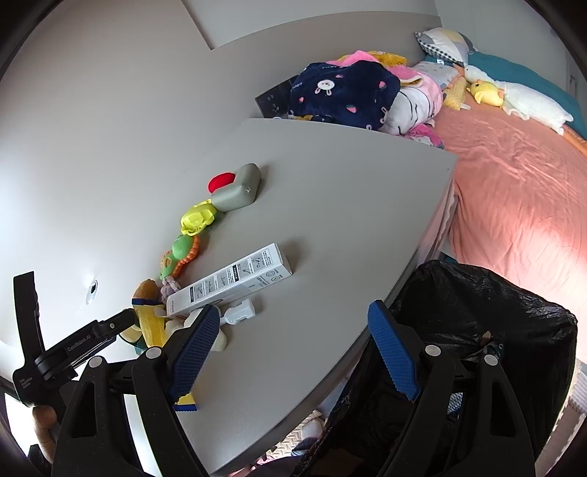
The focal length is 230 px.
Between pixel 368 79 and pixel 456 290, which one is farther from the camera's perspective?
pixel 368 79

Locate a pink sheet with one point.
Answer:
(514,191)

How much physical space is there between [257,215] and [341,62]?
505 mm

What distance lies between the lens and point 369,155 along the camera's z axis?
10.70 inches

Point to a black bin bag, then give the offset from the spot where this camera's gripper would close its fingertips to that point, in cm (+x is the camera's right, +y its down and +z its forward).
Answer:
[477, 312], offset (28.0, 6.5, 12.1)

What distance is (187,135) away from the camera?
1.382 ft

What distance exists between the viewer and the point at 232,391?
0.168 m

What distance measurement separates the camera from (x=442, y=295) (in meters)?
0.272

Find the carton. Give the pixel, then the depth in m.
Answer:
[228,282], 0.204 m

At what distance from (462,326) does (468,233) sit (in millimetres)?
432

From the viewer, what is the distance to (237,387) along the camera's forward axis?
169 millimetres

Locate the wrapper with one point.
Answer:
(150, 323)

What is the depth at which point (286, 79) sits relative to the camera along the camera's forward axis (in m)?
0.509

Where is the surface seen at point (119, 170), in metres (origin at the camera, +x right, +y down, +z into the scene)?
(-0.366, -0.160, 0.344)

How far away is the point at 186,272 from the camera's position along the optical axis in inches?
10.50

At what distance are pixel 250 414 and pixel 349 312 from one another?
0.126 metres

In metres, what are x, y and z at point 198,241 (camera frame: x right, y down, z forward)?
(-0.122, -0.007, 0.267)

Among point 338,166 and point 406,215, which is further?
point 338,166

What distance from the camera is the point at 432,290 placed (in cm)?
27.0

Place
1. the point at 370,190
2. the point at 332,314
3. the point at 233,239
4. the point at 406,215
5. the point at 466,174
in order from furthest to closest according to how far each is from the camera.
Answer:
the point at 466,174, the point at 233,239, the point at 370,190, the point at 406,215, the point at 332,314

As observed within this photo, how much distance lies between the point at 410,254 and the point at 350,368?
0.127 metres
